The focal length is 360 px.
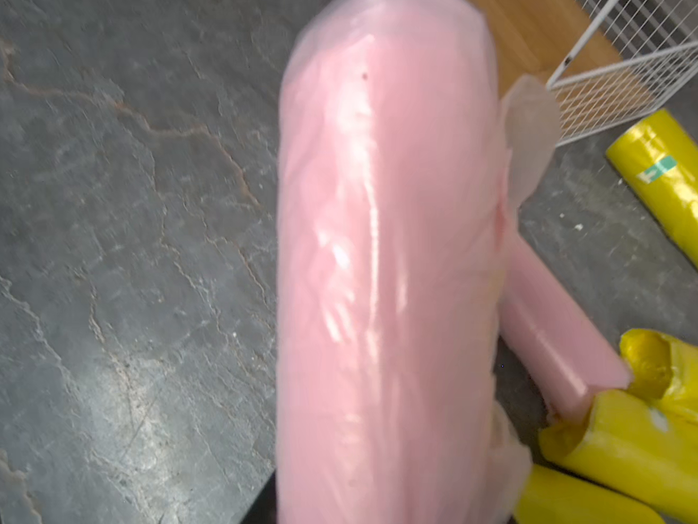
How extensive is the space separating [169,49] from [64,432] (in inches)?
10.72

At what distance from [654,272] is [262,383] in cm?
31.3

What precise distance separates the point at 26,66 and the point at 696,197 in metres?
0.521

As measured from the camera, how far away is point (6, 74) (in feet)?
0.963

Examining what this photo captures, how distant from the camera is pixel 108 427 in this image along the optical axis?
21.4 cm

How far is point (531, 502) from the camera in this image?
6.69 inches

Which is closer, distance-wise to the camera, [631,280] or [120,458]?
[120,458]

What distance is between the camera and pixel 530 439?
22.0 cm

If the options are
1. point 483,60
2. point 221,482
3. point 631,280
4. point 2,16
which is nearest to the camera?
point 483,60

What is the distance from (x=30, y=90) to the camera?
0.290 m

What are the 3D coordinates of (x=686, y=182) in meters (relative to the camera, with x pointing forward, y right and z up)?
(0.253, 0.263, 0.058)

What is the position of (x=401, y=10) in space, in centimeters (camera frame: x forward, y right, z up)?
(6.0, 0.9, 4.0)

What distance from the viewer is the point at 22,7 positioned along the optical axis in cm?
31.8

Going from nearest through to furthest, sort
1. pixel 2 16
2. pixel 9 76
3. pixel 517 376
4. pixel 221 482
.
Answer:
1. pixel 221 482
2. pixel 517 376
3. pixel 9 76
4. pixel 2 16

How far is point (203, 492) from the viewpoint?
0.204 m

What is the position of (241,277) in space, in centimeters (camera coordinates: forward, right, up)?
(24.8, -7.1, -1.0)

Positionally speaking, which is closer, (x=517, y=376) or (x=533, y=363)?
(x=533, y=363)

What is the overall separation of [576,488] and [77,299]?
12.15 inches

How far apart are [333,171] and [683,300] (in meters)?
0.343

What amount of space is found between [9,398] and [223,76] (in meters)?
0.247

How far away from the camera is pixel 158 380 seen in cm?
22.3

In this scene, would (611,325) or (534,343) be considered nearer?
(534,343)

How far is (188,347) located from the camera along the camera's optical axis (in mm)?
231
